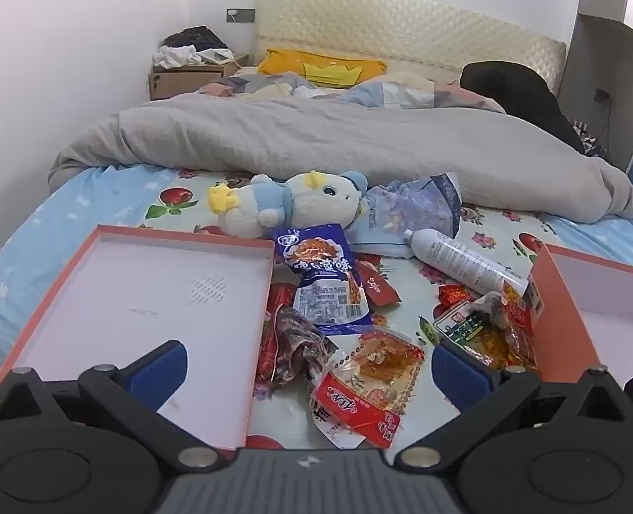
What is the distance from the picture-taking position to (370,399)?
1.328 feet

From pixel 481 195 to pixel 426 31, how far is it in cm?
143.9

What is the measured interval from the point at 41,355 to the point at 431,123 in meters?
1.065

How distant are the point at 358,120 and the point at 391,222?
17.36 inches

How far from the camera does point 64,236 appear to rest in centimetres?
58.9

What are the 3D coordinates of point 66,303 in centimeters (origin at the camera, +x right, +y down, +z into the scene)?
(-36.0, 6.7, 45.5)

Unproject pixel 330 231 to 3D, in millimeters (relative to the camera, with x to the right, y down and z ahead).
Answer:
(21, -39, 579)

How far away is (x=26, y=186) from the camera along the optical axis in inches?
38.37

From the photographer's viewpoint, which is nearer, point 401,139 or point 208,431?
point 208,431

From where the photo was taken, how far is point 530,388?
0.081 metres

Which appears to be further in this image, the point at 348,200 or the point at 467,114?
the point at 467,114

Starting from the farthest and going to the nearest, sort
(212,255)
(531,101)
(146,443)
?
1. (531,101)
2. (212,255)
3. (146,443)

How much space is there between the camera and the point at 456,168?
32.05 inches

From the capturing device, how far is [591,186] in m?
0.858

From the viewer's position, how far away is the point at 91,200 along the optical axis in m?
0.680

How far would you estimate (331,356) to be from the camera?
1.439 ft

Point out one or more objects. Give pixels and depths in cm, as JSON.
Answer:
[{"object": "dark crinkled wrapper", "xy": [296, 349], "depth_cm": 40.7}, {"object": "blue packet", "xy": [324, 283], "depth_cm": 51.3}, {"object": "shallow lid", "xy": [145, 303], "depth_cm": 48.7}, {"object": "white spray bottle", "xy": [463, 258], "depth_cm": 58.5}, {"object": "deep box", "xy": [615, 323], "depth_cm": 55.4}, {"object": "grey duvet", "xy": [337, 142], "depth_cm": 84.2}]

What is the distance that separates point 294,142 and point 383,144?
0.696 feet
